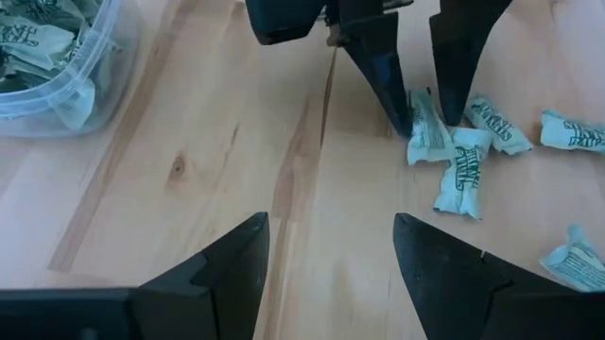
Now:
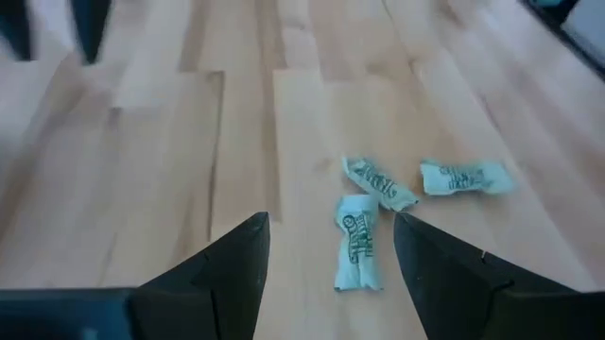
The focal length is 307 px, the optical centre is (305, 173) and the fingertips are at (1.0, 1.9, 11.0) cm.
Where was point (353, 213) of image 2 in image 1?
[464, 146]
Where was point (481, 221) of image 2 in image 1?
[595, 183]
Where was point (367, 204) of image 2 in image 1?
[481, 140]
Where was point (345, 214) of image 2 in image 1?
[456, 145]
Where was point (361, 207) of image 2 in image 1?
[474, 141]
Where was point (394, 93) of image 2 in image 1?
[526, 36]
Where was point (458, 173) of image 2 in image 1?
[584, 130]
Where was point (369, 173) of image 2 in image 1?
[486, 111]
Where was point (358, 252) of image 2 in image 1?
[465, 182]
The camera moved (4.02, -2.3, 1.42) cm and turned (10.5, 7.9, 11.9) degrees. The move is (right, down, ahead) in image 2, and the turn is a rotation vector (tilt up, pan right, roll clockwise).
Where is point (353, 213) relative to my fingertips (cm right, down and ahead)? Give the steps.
Same point in image 1: (464, 146)
Lens distortion: small
Without the rotation = (464, 146) rotated by (-10.5, -7.9, -11.9) degrees = (410, 176)
Disparity in x = 410 − 353 = 57 px
Pixels from centre = 410 − 305 = 105 px
Depth = (focal length × move right − pixels from centre × move ahead) ÷ disparity = (307 × 4.02 − 105 × 1.42) ÷ 57 = (1234.14 − 149.1) ÷ 57 = 1085.04 ÷ 57 = 19.0 cm
Right of the camera = (x − centre x) × depth ÷ focal length = (353 − 305) × 19.0 ÷ 307 = 3.0 cm
Down from the camera = (y − centre y) × depth ÷ focal length = (213 − 173) × 19.0 ÷ 307 = 2.5 cm
Offset = (right, down, depth) − fingertips = (3.0, 2.5, 19.0) − (1.0, 1.9, 11.0) = (2.0, 0.6, 8.0) cm
Between the fingers? no
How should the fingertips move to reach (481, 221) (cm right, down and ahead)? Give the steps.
Same point in image 1: (595, 183)
Lens distortion: small
Without the rotation = (595, 183) rotated by (-10.5, -7.9, -11.9) degrees = (527, 185)
Disparity in x = 527 − 481 = 46 px
Pixels from centre = 527 − 305 = 222 px
Depth = (focal length × move right − pixels from centre × move ahead) ÷ disparity = (307 × 4.02 − 222 × 1.42) ÷ 46 = (1234.14 − 315.24) ÷ 46 = 918.9 ÷ 46 = 20.0 cm
Right of the camera ≈ 11.7 cm
Down from the camera ≈ 3.2 cm
Offset = (right, down, depth) − fingertips = (11.7, 3.2, 20.0) − (1.0, 1.9, 11.0) = (10.7, 1.3, 9.0) cm
Between the fingers? no
